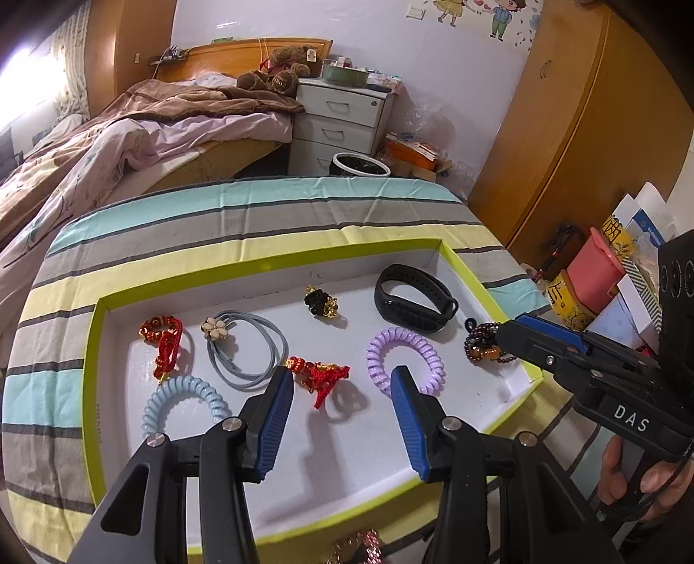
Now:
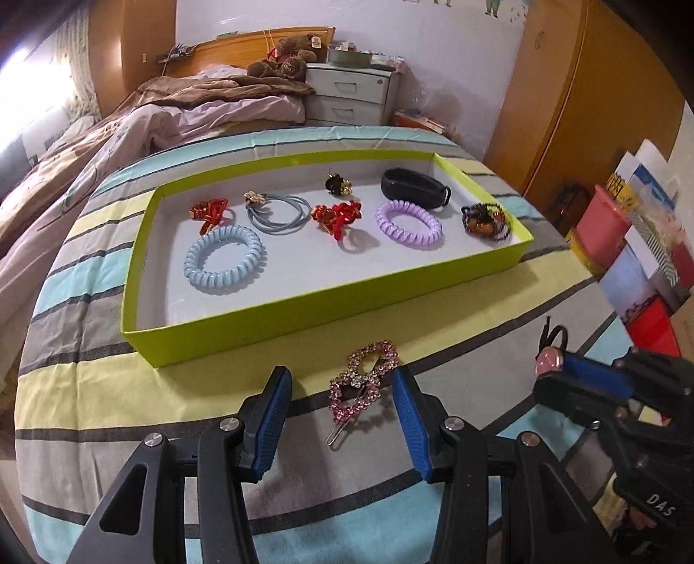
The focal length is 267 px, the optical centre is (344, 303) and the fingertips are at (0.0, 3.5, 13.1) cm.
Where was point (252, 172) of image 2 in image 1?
[213, 281]
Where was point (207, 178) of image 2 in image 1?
[157, 288]
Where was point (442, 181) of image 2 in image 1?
[447, 285]
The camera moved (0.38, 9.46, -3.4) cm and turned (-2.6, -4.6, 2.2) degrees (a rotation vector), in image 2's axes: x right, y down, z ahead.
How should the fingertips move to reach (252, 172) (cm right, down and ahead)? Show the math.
Same point in image 1: (213, 281)
Lens distortion: too large to triangulate
Depth ≈ 20.0 cm
Right of the camera ≈ -7.9 cm
Down from the camera ≈ -11.3 cm
From the fingertips = (right, down, depth) - fingertips = (-7.9, -11.3, 20.0) - (0.0, 3.5, 13.1) = (-7.9, -14.8, 6.9) cm
If I closed now, would that point be between the fingertips? no
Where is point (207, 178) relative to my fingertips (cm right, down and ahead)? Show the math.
Same point in image 1: (157, 288)
Lens distortion: too large to triangulate
Depth ≈ 18.5 cm
Right of the camera ≈ -11.5 cm
Down from the camera ≈ -10.5 cm
From the fingertips = (right, down, depth) - fingertips = (-11.5, -10.5, 18.5) - (0.0, 3.5, 13.1) = (-11.5, -14.0, 5.4) cm
If I closed now, would that point be between the fingertips? no
